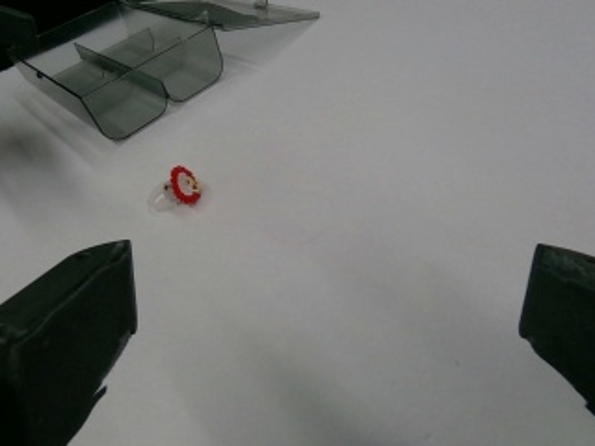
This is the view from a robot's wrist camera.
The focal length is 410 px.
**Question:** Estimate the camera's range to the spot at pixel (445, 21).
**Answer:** 32.9 centimetres from the camera.

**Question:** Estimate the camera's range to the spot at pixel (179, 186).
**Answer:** 23.4 centimetres from the camera.

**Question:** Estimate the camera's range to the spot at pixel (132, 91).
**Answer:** 30.0 centimetres from the camera.

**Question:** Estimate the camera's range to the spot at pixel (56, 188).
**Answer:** 28.7 centimetres from the camera.

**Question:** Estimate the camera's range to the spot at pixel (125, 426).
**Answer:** 16.4 centimetres from the camera.

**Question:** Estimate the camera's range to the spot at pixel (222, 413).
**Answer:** 16.0 centimetres from the camera.

